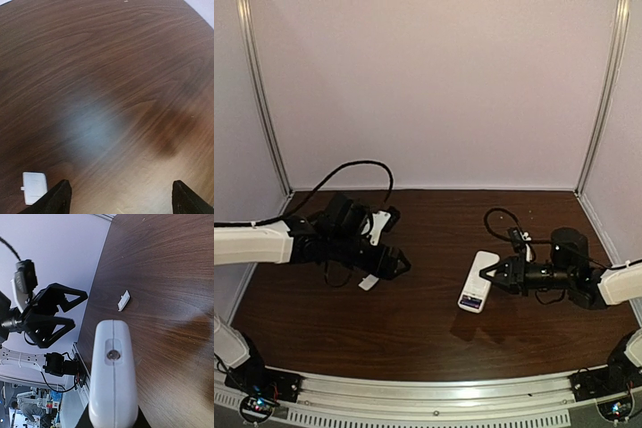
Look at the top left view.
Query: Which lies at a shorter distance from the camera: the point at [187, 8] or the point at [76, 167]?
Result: That's the point at [76, 167].
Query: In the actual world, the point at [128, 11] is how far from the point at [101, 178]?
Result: I'd say 38.9 centimeters.
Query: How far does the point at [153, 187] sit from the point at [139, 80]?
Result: Around 19.3 centimeters.
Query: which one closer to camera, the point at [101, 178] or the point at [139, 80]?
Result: The point at [101, 178].
